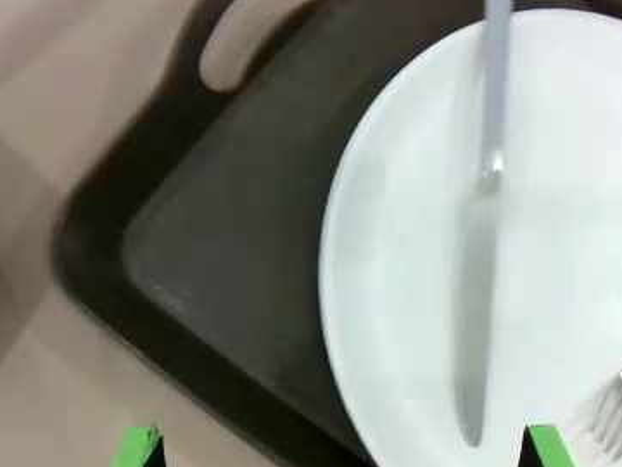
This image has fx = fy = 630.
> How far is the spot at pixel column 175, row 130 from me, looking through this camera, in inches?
9.9 inches
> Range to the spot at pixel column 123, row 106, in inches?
10.5 inches
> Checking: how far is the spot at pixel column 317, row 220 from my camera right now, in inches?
10.3 inches
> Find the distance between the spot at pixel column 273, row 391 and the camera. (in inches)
9.7 inches
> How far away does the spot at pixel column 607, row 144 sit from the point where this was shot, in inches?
10.4 inches
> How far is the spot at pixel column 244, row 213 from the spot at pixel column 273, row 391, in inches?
2.9 inches
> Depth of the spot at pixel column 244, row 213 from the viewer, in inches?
10.2 inches
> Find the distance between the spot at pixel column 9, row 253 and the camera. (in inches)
9.9 inches
